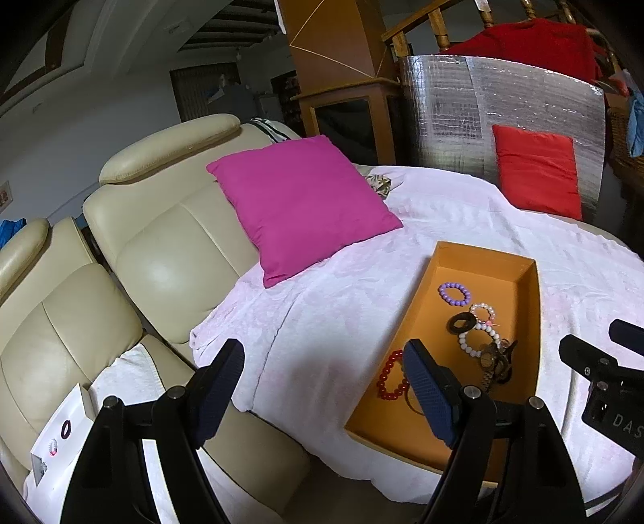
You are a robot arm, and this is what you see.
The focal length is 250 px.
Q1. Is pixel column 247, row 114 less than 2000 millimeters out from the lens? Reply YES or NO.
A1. NO

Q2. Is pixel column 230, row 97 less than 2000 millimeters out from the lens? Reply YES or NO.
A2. NO

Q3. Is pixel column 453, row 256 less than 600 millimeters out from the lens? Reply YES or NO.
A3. YES

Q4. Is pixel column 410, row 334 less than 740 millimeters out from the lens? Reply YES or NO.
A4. YES

